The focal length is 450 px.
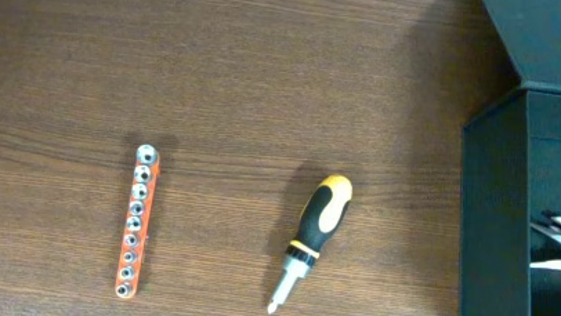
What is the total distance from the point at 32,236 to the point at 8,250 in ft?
0.069

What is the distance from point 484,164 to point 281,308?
0.195 meters

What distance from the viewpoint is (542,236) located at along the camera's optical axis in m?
0.387

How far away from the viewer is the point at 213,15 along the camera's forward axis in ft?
1.353

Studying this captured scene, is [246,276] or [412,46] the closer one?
[246,276]

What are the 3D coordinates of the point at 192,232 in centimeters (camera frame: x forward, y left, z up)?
(35.6, 7.1, -6.0)

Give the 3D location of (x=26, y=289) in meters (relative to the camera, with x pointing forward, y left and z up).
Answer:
(0.329, 0.199, -0.103)

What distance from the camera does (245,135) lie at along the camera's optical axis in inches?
15.12

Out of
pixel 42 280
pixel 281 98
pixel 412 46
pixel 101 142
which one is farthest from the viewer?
pixel 412 46

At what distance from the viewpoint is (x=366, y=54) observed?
0.418 meters

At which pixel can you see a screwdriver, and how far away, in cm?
(308, 243), 34.0 cm

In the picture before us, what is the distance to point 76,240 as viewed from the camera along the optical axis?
0.344 m

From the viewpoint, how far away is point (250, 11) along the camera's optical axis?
16.45 inches

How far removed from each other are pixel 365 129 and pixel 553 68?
0.140 m

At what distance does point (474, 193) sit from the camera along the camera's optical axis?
372 millimetres

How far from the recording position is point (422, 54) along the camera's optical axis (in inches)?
16.71

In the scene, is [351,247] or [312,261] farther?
[351,247]

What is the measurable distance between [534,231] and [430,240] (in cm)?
8.9
